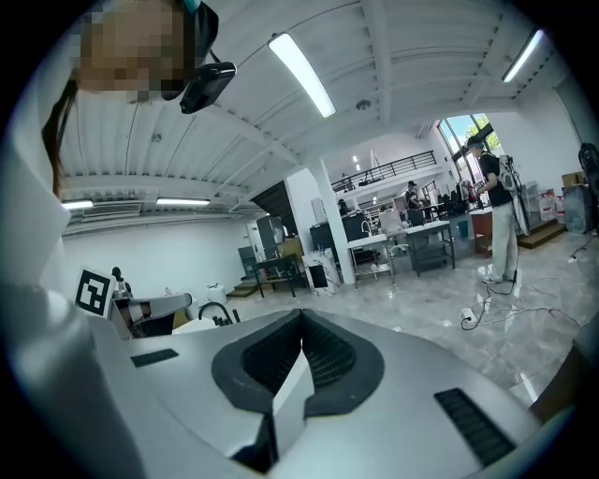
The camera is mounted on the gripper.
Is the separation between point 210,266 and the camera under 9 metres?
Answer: Yep
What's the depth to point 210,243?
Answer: Roughly 4.011 metres
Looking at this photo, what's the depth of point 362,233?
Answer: Roughly 2.733 metres
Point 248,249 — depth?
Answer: Roughly 5.013 metres
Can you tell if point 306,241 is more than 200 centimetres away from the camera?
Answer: Yep
